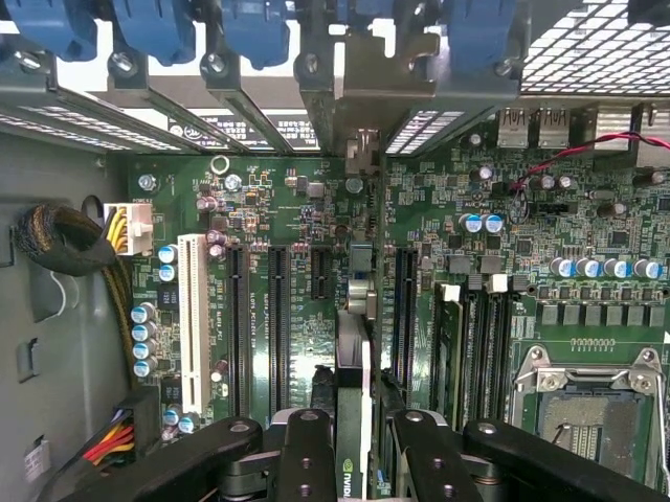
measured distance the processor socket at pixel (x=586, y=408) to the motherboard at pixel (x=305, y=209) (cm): 17.3
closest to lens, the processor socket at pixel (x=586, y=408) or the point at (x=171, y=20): point at (x=171, y=20)
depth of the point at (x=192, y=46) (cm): 8.1
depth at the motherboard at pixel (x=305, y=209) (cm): 19.9
